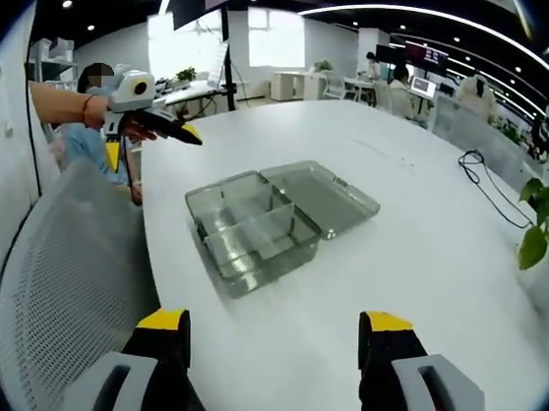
> For this photo, is pixel (395, 163) or pixel (386, 358) closer to the camera?
Pixel (386, 358).
> For this photo, is pixel (277, 72) or pixel (233, 146) closer to the camera?
Pixel (233, 146).
> For this photo, is pixel (349, 386) or pixel (158, 236) closer to the camera?
Pixel (349, 386).
